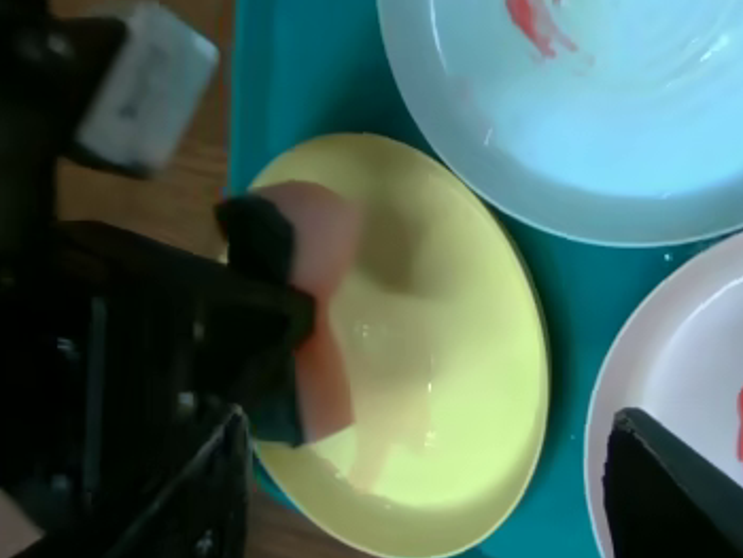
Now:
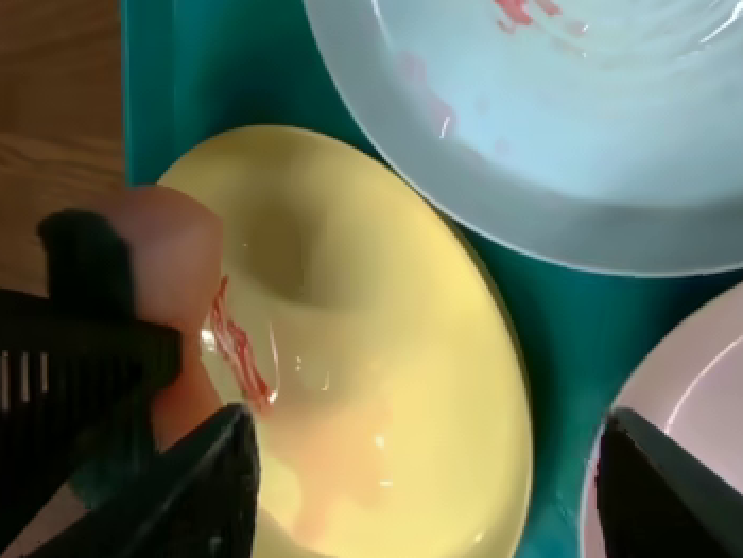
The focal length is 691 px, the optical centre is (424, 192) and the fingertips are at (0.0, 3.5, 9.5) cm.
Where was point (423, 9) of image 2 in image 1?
[474, 46]
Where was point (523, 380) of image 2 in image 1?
[545, 350]
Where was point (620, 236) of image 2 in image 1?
[621, 219]
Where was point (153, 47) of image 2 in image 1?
[256, 73]
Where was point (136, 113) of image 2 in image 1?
[241, 126]
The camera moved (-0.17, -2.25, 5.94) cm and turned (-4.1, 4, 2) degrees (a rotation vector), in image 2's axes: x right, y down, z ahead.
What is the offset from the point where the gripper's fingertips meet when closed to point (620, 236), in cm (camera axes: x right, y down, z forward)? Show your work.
Same point in image 1: (621, 219)
Lens distortion: small
Without the rotation = (621, 219) rotated by (4.1, -4, -2) degrees = (570, 164)
Shift in y = 164 - 236 = -72 px
Pixels from centre = 164 - 192 = -28 px
Depth = (focal length × move down - pixels from centre × move ahead) / shift = (691 × (-2.25) - (-28) × 5.94) / (-72) = (-1554.75 - (-166.32)) / (-72) = -1388.43 / (-72) = 19.3 cm
Right of the camera = (x - centre x) × depth / focal length = (620 - 424) × 19.3 / 691 = 5.5 cm
Down from the camera = (y - centre y) × depth / focal length = (236 - 192) × 19.3 / 691 = 1.2 cm
Offset = (right, down, depth) - fingertips = (5.5, 1.2, 19.3) - (0.0, 3.5, 9.5) = (5.5, -2.3, 9.8) cm
Between the fingers? no
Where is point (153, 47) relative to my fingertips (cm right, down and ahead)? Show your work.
Same point in image 1: (256, 73)
Lens distortion: small
Without the rotation = (256, 73) rotated by (4.1, -4, -2) degrees = (196, 25)
Shift in x = 196 - 153 = 43 px
Pixels from centre = 196 - 424 = -228 px
Depth = (focal length × move right - pixels from centre × move ahead) / shift = (691 × (-0.17) - (-228) × 5.94) / 43 = (-117.47 - (-1354.32)) / 43 = 1236.85 / 43 = 28.8 cm
Right of the camera = (x - centre x) × depth / focal length = (153 - 424) × 28.8 / 691 = -11.3 cm
Down from the camera = (y - centre y) × depth / focal length = (47 - 192) × 28.8 / 691 = -6.0 cm
Offset = (right, down, depth) - fingertips = (-11.3, -6.0, 28.8) - (0.0, 3.5, 9.5) = (-11.3, -9.5, 19.3) cm
Between the fingers? no
